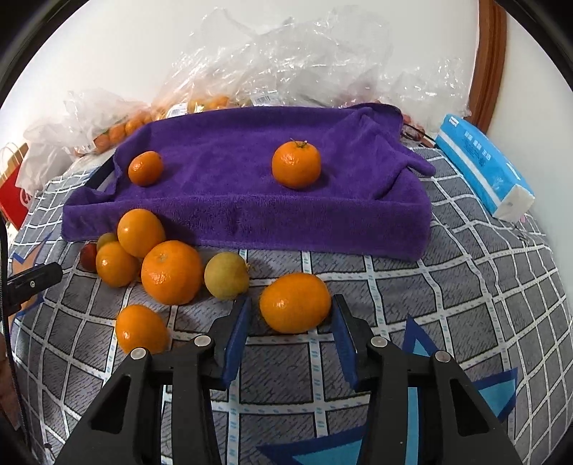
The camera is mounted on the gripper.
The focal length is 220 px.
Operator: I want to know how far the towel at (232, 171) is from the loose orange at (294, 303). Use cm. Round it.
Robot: 16 cm
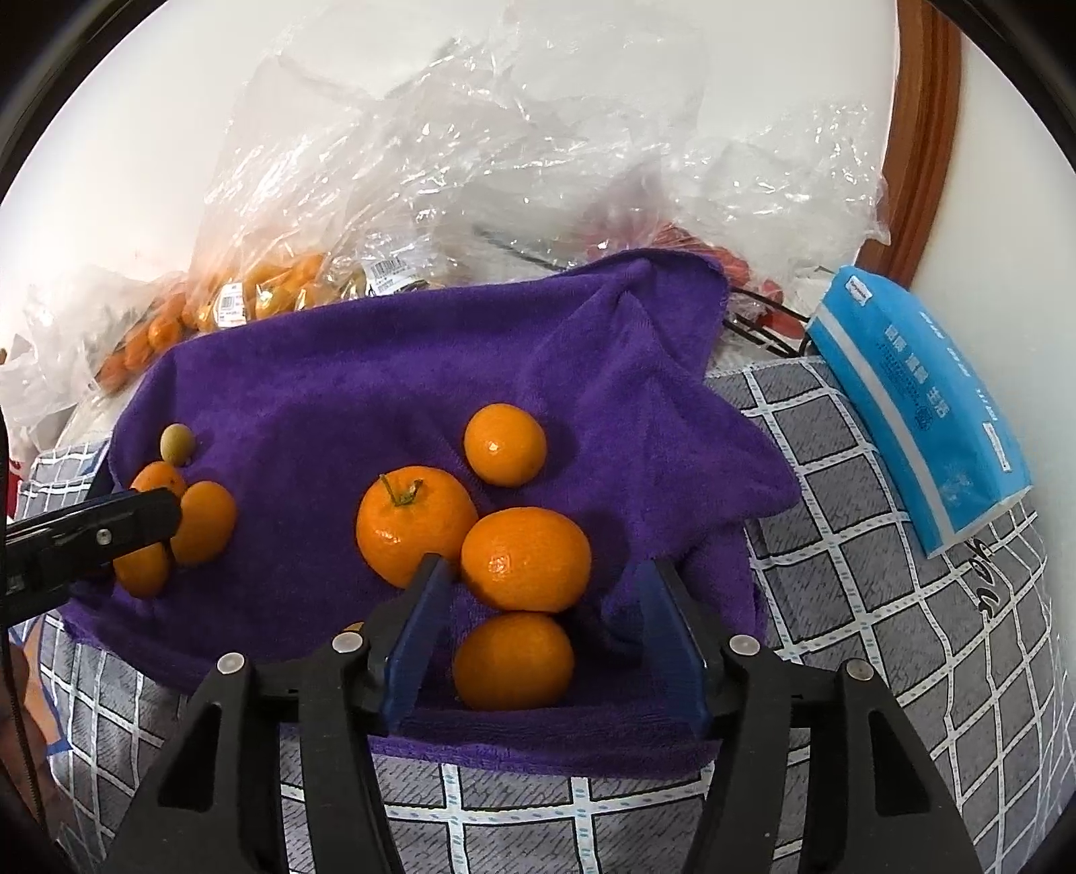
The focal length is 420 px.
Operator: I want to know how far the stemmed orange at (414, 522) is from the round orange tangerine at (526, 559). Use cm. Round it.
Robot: 4 cm
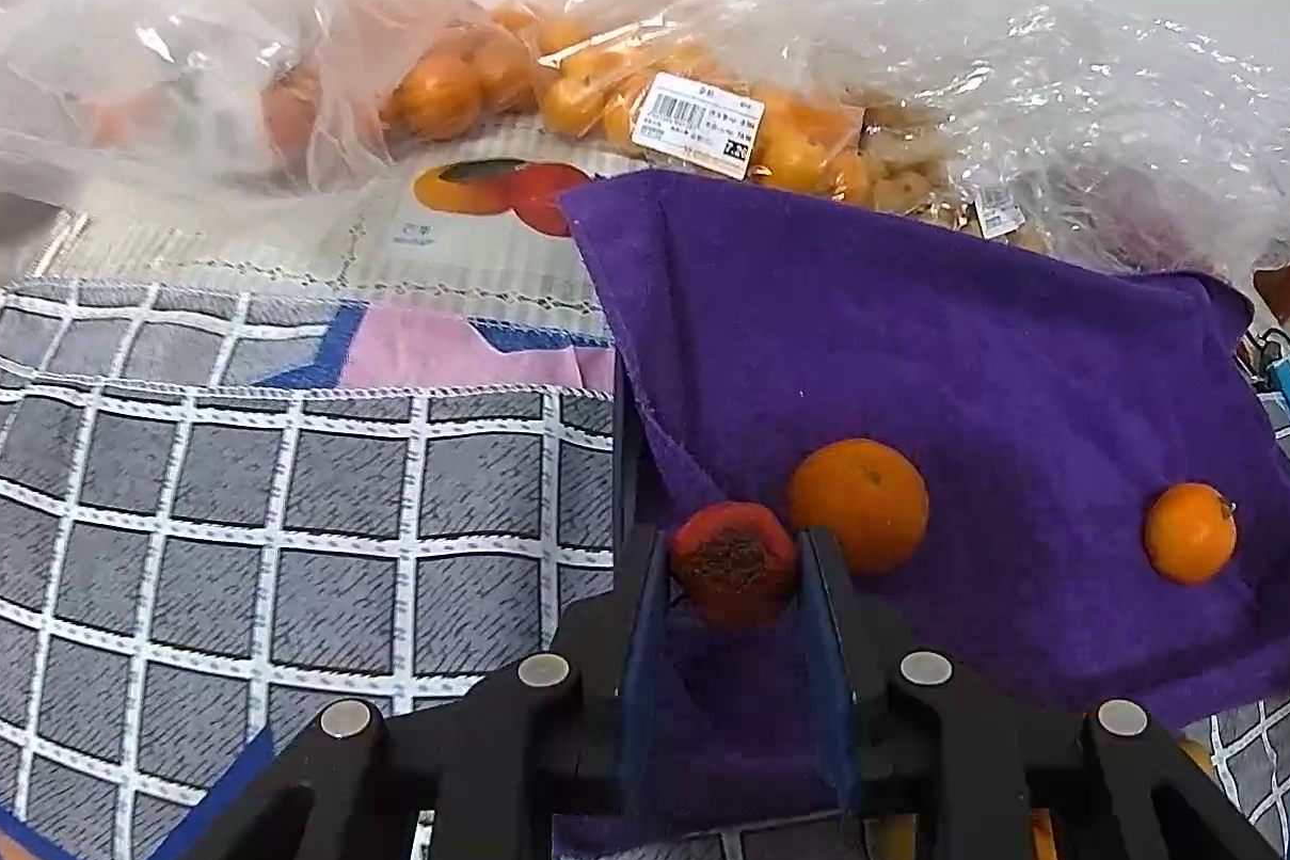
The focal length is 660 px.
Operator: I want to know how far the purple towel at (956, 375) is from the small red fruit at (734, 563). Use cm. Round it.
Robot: 18 cm
